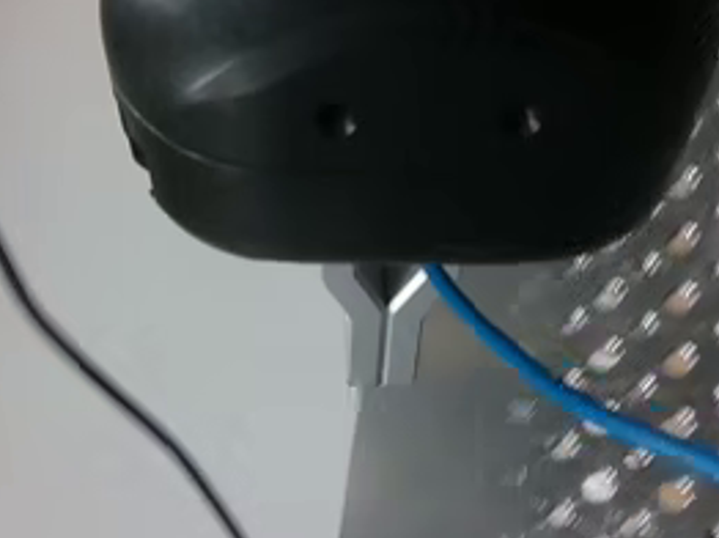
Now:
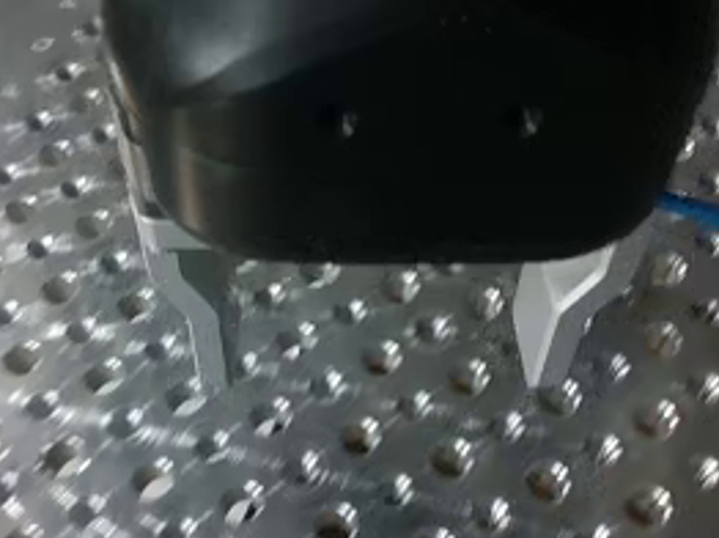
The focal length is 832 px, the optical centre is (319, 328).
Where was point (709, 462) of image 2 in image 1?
out of view
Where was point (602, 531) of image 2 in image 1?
out of view
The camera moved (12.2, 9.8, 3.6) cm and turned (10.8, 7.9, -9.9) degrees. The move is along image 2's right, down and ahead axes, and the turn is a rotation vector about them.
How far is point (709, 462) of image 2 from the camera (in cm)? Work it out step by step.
Match in image 1: out of view, so can't triangulate
Depth: about 17.6 cm
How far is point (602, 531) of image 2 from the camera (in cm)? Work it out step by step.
Match in image 1: out of view, so can't triangulate
Depth: about 16.9 cm
